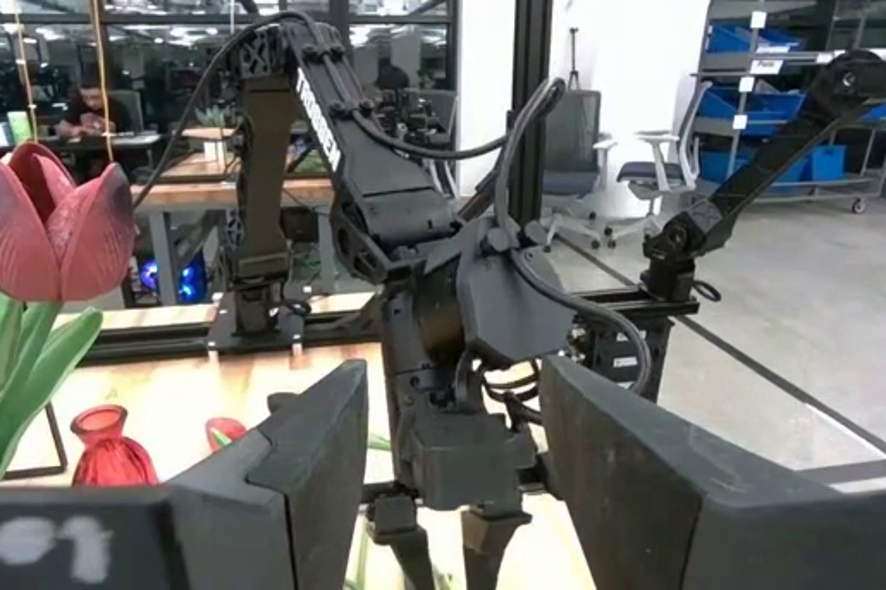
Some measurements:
<question>If I wanted my jaws lined up with the red tulip @ (x=35, y=229), how far would I slide sideways in meters?</question>
<answer>0.122 meters left</answer>
<question>Is the gripper going to be short of the red tulip @ (x=35, y=229) even after moving 0.037 meters in the direction it points?</question>
<answer>yep</answer>
<question>wrist camera vertical offset from the gripper axis to the red tulip @ (x=35, y=229)
Report lengths in meters.</question>
<answer>0.015 meters up</answer>
